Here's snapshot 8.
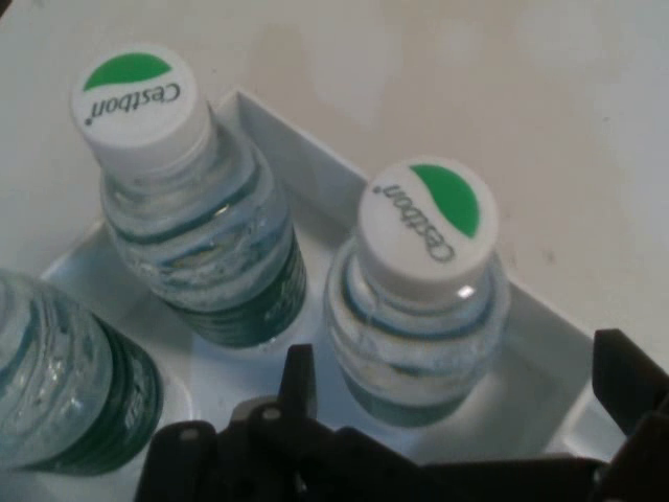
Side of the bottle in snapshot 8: left.
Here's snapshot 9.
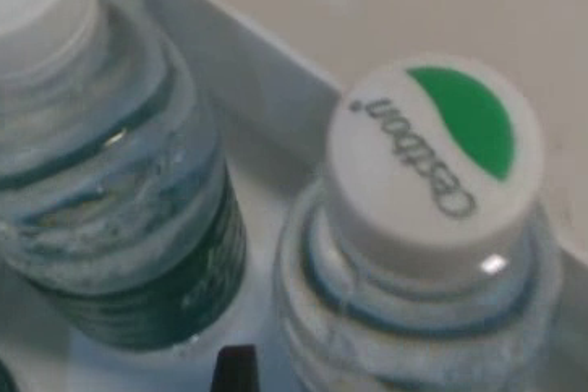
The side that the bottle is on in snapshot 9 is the left.
